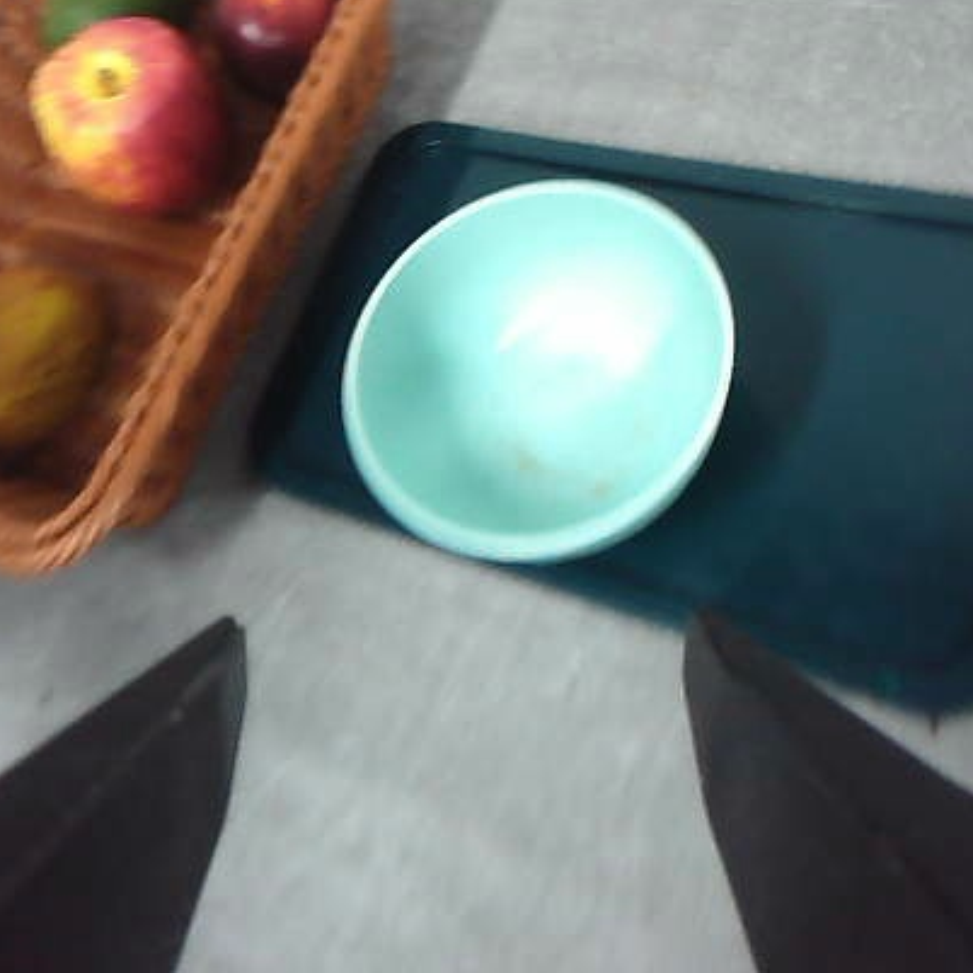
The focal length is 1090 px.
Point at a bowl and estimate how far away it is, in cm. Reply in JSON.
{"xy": [540, 357], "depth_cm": 38.5}
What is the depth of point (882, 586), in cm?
32.2
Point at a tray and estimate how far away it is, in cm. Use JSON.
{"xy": [867, 514], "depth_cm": 33.2}
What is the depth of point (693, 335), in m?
0.338
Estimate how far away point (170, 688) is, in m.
0.102
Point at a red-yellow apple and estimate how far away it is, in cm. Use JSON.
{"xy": [127, 95], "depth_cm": 41.1}
